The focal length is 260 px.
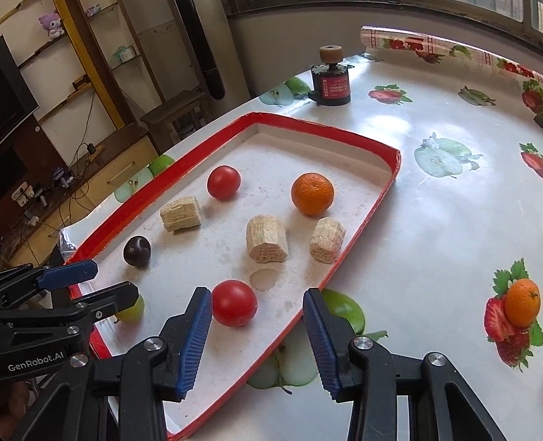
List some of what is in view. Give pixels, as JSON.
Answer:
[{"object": "green plum", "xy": [133, 310]}]

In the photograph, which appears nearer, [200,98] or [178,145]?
[178,145]

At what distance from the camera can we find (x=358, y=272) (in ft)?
0.618

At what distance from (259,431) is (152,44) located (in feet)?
7.550

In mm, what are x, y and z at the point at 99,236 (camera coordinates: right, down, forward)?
(-178, 16, 227)

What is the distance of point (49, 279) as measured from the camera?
5.89 inches

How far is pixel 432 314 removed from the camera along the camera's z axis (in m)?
0.152

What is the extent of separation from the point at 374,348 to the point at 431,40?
56.6 cm

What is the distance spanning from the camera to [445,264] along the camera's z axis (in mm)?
174

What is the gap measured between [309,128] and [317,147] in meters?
0.025

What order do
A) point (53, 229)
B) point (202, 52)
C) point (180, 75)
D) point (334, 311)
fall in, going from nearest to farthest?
point (334, 311), point (53, 229), point (202, 52), point (180, 75)

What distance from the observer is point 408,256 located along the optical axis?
0.187 meters

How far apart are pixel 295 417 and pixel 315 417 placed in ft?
0.043

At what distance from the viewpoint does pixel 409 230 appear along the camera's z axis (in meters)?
0.202

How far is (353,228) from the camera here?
0.698 feet

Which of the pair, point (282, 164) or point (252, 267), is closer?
point (252, 267)

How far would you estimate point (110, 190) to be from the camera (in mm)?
1510

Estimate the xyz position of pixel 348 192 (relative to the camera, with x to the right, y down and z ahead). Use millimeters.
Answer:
(73, -26, 240)
